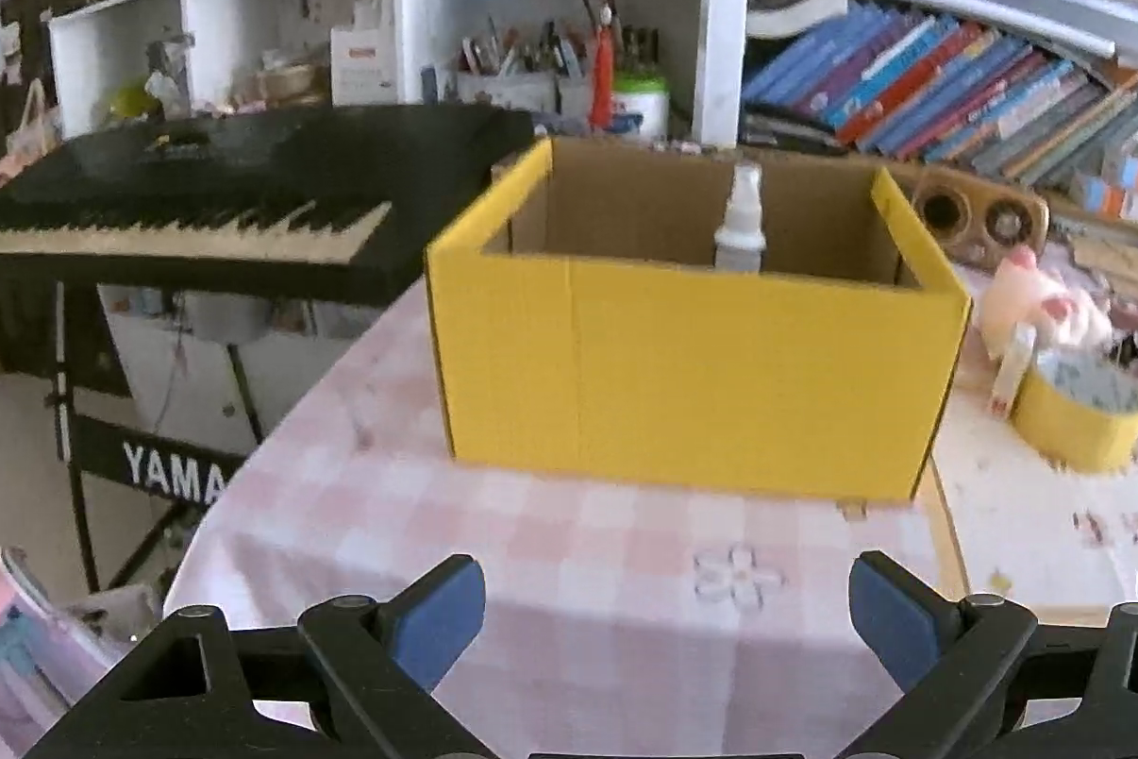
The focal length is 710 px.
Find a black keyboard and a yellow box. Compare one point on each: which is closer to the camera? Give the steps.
Black keyboard: pixel (318, 204), depth ≈ 63.0 cm
Yellow box: pixel (596, 345), depth ≈ 30.6 cm
Comparison: 30.6 < 63.0
Closer: yellow box
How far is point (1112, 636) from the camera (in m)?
0.078
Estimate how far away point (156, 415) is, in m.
1.180
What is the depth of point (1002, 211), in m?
0.583
